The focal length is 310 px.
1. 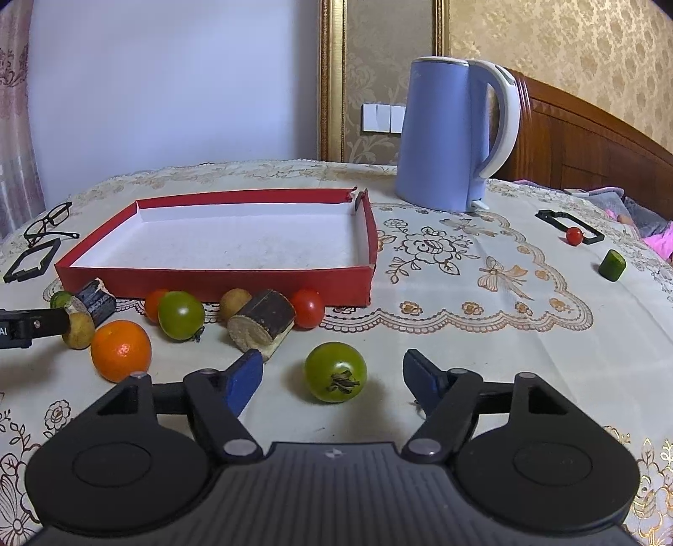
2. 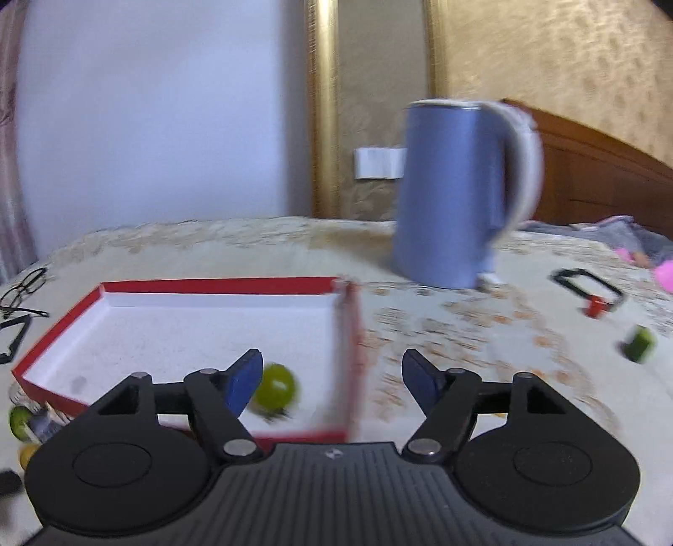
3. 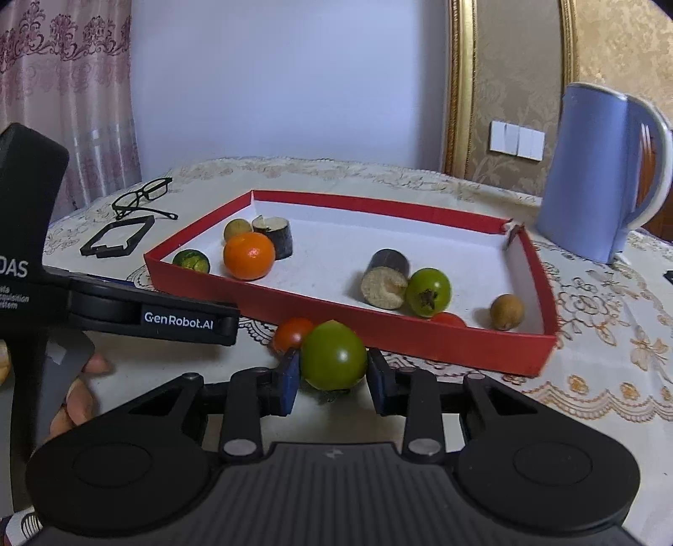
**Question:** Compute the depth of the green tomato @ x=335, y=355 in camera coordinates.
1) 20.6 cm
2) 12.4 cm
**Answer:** 2)

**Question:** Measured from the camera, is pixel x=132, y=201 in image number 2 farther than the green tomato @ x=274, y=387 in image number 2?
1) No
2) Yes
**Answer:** 2)

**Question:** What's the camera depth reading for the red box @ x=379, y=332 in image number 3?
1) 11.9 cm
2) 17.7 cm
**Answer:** 2)

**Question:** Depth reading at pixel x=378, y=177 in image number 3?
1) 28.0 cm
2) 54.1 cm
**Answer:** 2)

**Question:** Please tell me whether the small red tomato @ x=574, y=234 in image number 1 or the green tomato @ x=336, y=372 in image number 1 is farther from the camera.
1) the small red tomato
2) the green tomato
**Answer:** 1)

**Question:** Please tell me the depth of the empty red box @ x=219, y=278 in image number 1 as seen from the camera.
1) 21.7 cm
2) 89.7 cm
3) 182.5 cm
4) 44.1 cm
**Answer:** 1)

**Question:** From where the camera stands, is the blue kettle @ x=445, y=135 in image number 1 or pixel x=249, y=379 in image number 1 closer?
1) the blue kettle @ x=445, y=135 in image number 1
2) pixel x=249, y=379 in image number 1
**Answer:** 2)

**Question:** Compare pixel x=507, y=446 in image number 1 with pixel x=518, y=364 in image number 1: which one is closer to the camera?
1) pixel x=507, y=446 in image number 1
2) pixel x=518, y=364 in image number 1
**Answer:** 1)

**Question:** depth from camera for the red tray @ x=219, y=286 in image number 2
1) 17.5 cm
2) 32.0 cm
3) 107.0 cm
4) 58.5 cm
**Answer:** 2)

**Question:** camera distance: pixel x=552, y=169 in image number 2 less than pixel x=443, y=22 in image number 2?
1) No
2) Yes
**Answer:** 1)

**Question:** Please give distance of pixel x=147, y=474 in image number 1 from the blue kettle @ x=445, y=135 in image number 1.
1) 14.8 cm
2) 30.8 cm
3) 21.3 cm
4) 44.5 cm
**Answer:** 4)

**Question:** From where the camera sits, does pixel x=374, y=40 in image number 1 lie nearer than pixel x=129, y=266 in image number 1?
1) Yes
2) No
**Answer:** 2)

